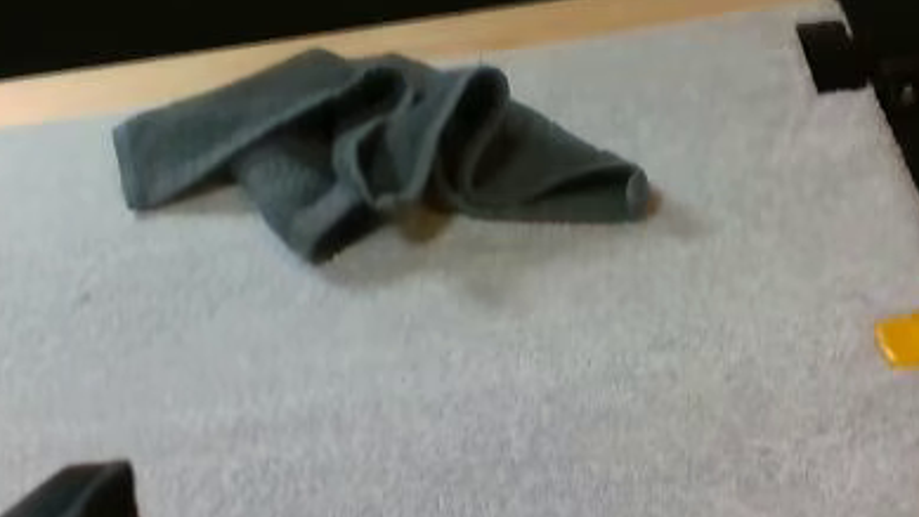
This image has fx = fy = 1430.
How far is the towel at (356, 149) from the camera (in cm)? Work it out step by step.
True size ≈ 22.8 cm
Edge pixels: (121, 180), (552, 124)
Apparent size = √((552 - 121)² + (180 - 124)²) = 435 px
Distance from the camera = focal length × true size / apparent size = 1430 × 22.8 / 435 = 75.0 cm
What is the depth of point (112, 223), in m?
0.750
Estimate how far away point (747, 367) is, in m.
0.599
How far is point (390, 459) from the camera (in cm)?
59.1
